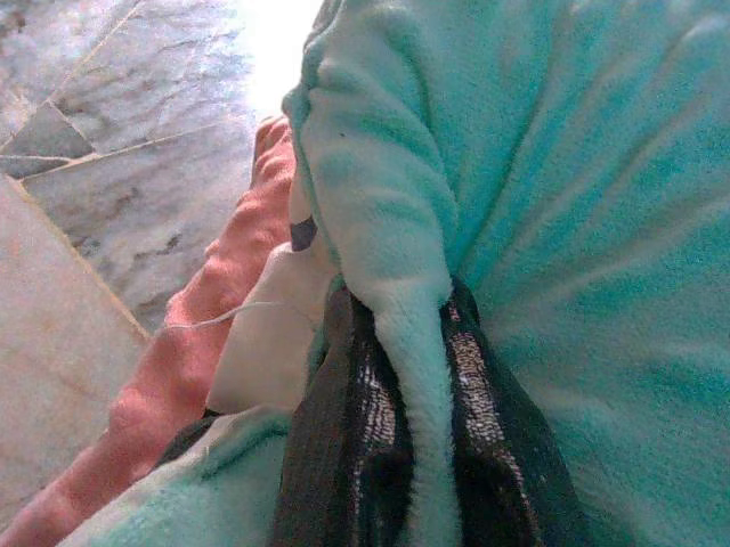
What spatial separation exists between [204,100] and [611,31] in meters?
0.76

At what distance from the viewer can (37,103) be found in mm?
634

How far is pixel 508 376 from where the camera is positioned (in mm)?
66

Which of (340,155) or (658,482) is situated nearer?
(658,482)

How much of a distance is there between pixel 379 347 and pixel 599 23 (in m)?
0.09

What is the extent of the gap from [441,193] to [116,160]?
651 mm

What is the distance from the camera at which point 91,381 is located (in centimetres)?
45.4

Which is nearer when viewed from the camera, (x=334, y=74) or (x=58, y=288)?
(x=334, y=74)

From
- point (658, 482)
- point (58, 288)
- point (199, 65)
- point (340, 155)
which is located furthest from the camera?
point (199, 65)

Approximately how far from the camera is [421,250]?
7.8 cm

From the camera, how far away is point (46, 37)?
71.3 cm

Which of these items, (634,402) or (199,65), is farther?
(199,65)

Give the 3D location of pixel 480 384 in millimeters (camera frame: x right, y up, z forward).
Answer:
(15, -15, 63)

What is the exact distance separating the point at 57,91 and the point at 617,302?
2.612 ft

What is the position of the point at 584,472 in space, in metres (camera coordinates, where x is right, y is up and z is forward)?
(0.033, -0.030, 0.071)

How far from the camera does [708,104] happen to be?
3.85 inches

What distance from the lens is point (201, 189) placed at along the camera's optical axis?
64.6cm

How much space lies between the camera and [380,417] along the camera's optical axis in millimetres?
59

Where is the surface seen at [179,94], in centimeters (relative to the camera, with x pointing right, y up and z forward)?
(-30.4, 28.7, 74.5)

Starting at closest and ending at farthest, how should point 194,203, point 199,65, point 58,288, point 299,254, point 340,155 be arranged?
1. point 340,155
2. point 299,254
3. point 58,288
4. point 194,203
5. point 199,65

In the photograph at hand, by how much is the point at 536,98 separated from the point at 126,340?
19.51 inches

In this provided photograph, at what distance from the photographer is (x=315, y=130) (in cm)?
10.1

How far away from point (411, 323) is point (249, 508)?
44 millimetres
